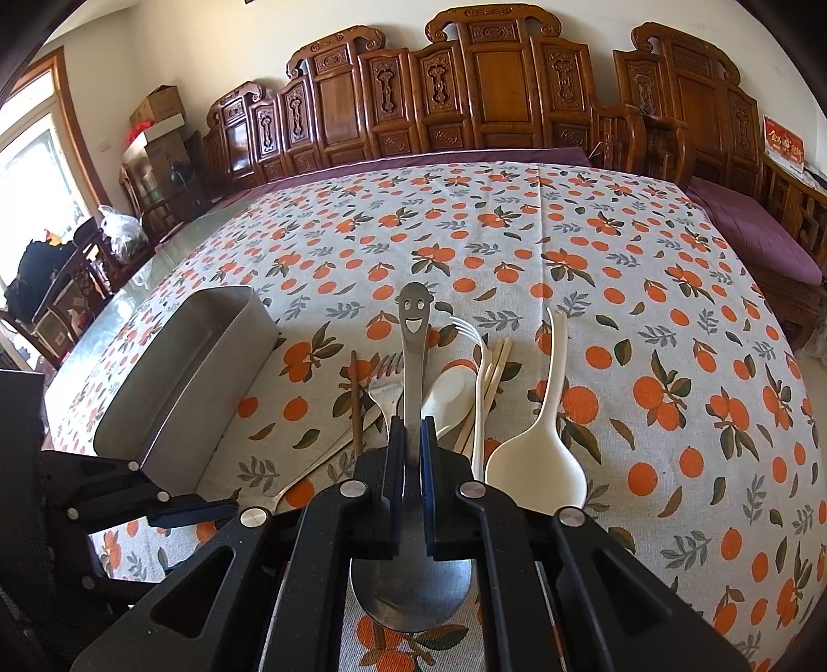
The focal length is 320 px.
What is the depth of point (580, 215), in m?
0.34
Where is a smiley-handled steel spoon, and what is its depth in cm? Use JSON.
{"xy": [409, 593], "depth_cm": 8.1}
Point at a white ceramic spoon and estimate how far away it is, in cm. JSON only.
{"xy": [449, 400], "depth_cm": 18.5}
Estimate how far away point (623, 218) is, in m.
0.32
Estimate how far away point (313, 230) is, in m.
0.45
